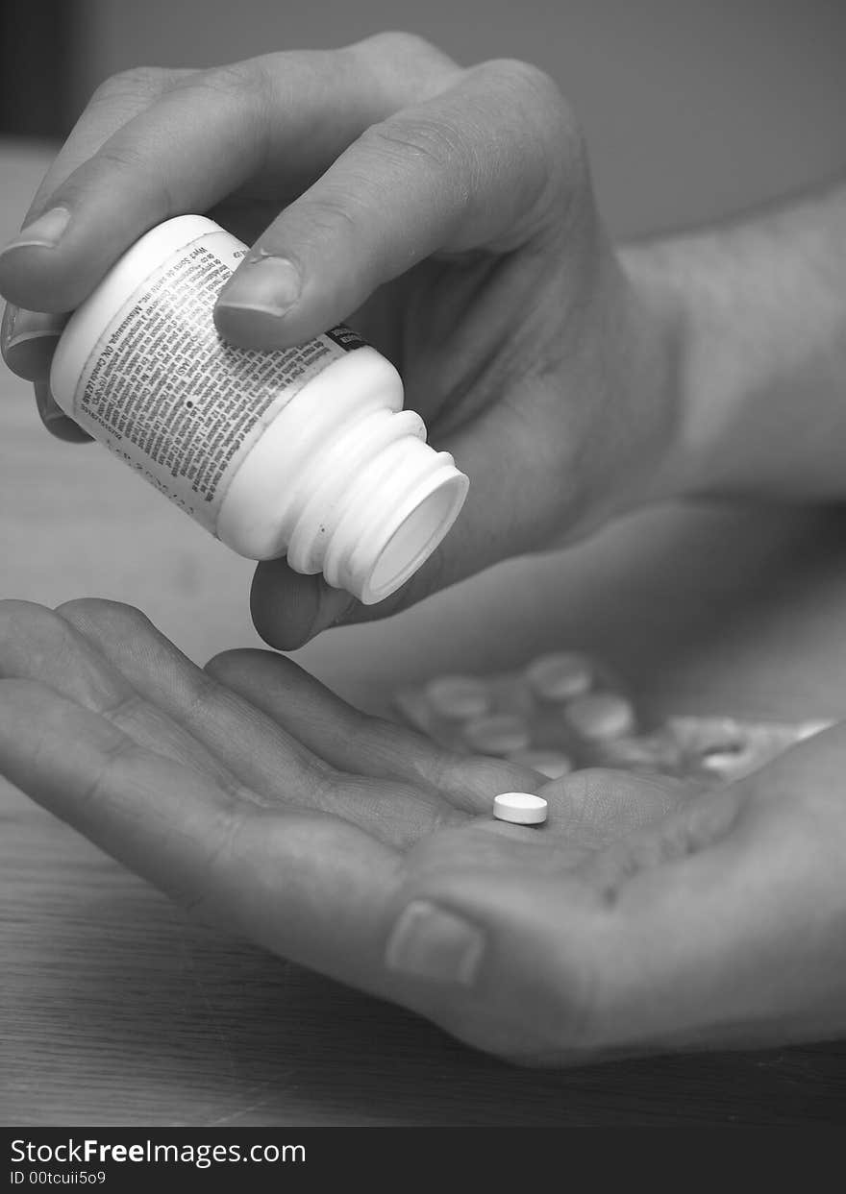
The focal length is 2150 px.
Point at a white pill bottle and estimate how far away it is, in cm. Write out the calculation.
Pixel: (255, 421)
Endpoints: (89, 299), (431, 553)
Size in the image = √((431 − 89)² + (553 − 299)²) = 426 px
Real size ≈ 7.2 cm
Depth = focal length × real size ÷ size in the image = 2150 × 7.2 ÷ 426 = 36.3 cm
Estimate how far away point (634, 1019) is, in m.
0.318
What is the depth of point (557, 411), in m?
0.471
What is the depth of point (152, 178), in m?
0.379
